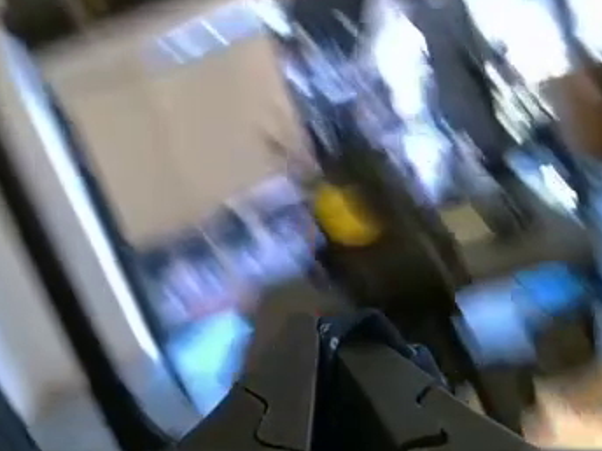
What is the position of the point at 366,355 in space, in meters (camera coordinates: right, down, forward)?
(0.010, 0.019, 0.084)

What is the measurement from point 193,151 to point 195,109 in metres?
0.227

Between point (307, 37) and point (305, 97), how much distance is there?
12.60 inches

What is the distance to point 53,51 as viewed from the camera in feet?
9.718

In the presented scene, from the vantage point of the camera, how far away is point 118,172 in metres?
3.081

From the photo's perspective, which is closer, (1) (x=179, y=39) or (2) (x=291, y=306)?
(2) (x=291, y=306)

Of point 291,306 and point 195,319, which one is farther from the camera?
point 195,319

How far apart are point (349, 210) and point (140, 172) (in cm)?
292.6

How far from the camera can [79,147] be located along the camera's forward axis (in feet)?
9.966

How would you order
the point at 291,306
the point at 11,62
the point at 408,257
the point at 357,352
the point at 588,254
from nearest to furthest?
the point at 357,352, the point at 408,257, the point at 588,254, the point at 291,306, the point at 11,62

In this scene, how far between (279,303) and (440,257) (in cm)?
114.2

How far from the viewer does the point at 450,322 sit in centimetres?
30.9

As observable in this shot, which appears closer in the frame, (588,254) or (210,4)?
(588,254)

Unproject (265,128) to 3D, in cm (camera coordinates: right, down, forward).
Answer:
(-20.3, -53.4, 314.8)

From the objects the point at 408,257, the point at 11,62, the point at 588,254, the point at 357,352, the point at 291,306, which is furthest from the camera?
the point at 11,62

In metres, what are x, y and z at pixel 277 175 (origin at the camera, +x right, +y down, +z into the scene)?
(-0.138, -0.278, 3.199)

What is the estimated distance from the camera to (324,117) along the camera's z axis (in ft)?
10.527

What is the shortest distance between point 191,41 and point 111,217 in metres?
1.063

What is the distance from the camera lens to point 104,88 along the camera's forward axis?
9.896 feet

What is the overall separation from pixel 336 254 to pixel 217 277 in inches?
117.02

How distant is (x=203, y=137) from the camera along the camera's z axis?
3.110m

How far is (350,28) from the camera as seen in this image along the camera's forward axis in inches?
124.38

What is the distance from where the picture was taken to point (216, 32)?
10.014 feet
